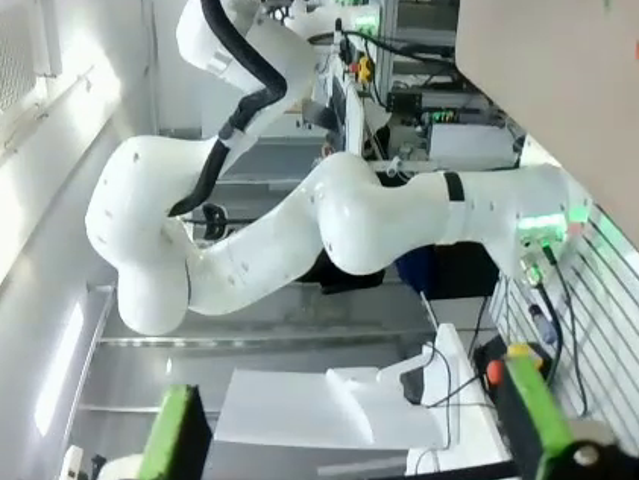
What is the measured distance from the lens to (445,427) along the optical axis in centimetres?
95.4

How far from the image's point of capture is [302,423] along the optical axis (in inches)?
38.07

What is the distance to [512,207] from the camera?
772 millimetres

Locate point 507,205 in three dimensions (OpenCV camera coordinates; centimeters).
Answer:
(27.4, -4.8, 77.3)

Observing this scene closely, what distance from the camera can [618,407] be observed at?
621mm

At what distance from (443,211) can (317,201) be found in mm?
179

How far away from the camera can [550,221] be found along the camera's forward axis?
2.440 feet

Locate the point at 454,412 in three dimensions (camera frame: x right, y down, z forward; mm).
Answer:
(246, 316, 959)

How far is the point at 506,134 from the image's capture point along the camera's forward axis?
167.8cm

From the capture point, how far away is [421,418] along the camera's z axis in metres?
0.975

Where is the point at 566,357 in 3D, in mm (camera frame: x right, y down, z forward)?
(369, 179, 761)

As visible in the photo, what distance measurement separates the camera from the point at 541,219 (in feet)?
2.460

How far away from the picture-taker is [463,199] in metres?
0.769
